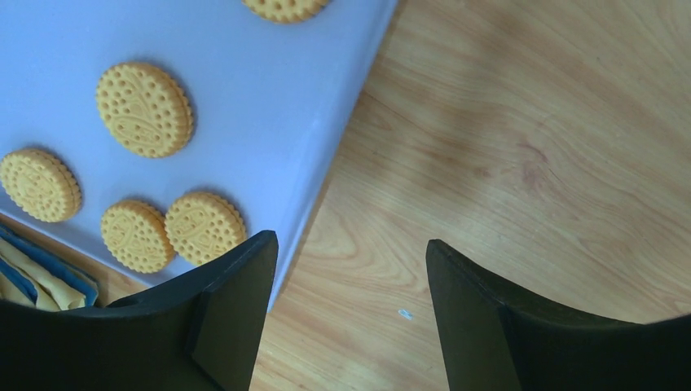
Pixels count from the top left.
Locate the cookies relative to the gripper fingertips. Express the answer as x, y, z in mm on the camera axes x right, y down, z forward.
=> -103, -63, 26
